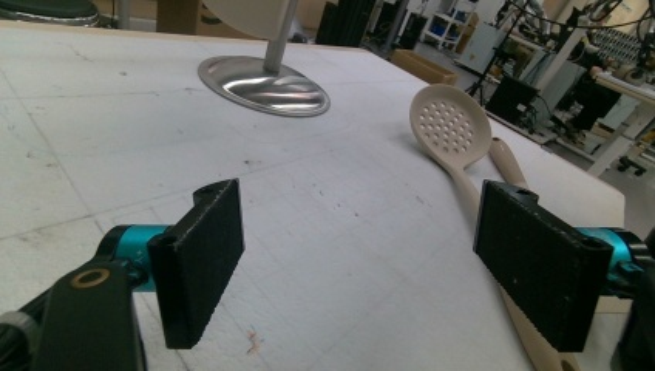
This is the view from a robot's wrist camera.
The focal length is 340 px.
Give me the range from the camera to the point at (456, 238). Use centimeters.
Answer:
I'd estimate 26.4 cm.
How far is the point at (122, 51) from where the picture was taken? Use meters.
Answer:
I'd estimate 0.331 m.
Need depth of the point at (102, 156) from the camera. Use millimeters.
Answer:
Roughly 207 mm.
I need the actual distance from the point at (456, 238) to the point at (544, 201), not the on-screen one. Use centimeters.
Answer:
Around 20.3 cm.
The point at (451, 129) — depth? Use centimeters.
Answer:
38.5 cm or so.
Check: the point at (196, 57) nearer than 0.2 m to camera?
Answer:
No
